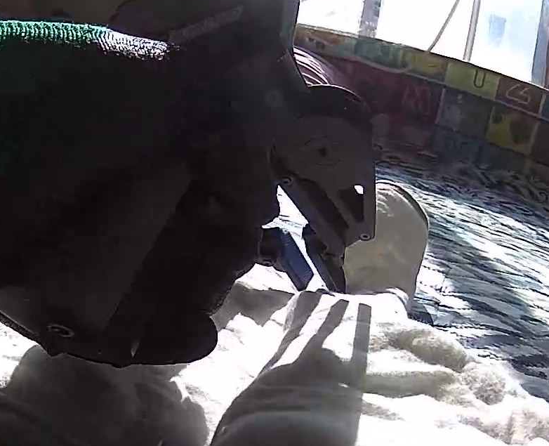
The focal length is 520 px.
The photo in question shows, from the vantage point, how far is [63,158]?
0.12 m

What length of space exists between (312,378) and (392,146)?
1.75 meters

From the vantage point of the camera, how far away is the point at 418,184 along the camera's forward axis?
127.1 cm

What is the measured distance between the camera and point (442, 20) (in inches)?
66.78

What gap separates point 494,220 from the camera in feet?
3.18

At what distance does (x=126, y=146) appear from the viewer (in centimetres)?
13.1

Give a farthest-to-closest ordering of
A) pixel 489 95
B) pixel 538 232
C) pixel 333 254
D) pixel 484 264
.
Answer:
pixel 489 95 → pixel 538 232 → pixel 484 264 → pixel 333 254

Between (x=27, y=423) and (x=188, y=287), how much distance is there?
68 mm

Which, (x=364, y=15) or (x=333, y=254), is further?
(x=364, y=15)

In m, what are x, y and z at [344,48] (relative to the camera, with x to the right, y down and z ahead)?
(0.257, -0.632, 1.800)

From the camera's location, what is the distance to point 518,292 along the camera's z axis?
18.26 inches

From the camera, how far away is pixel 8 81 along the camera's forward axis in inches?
4.16

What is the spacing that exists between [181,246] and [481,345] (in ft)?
0.76

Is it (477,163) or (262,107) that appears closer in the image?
(262,107)

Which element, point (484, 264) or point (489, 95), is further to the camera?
point (489, 95)

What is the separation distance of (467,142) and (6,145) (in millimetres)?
1830

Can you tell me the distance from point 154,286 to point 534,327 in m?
0.33

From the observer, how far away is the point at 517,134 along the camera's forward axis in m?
1.68

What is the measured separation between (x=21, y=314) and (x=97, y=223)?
0.03 metres

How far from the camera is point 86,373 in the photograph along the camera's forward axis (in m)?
0.17

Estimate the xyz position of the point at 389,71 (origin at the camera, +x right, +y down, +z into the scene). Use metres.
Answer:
(0.410, -0.542, 1.772)

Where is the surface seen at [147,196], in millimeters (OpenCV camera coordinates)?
(-33, -8, 136)

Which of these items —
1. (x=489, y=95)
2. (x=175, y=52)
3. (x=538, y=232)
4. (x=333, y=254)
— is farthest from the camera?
(x=489, y=95)
